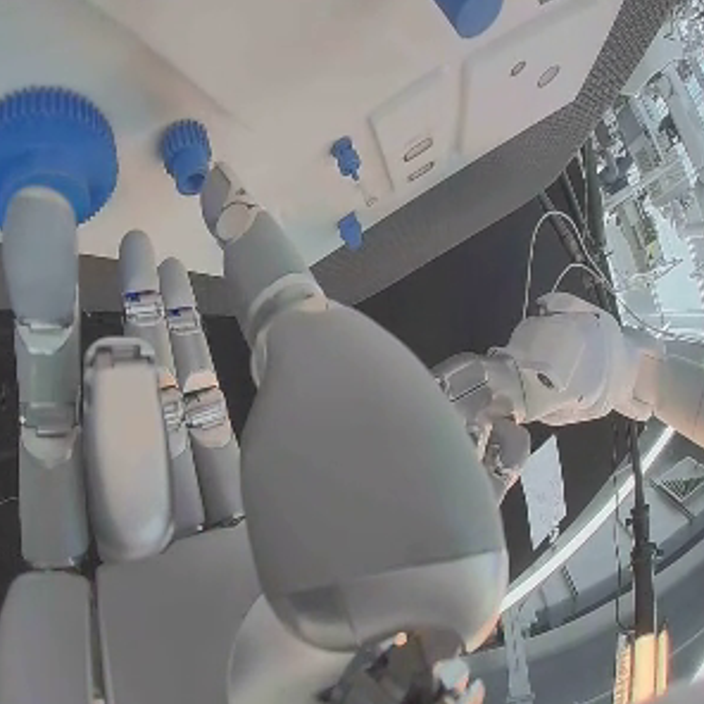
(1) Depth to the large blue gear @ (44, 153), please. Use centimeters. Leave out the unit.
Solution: 6.2
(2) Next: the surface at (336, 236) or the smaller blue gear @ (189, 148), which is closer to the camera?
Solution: smaller blue gear @ (189, 148)
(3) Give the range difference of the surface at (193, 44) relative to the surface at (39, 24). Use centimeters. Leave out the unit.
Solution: 3.6
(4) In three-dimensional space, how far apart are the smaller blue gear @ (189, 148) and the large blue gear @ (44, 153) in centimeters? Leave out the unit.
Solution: 5.9
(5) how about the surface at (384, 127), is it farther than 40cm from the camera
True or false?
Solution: false
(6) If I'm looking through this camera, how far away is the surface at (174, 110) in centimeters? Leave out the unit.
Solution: 10.0
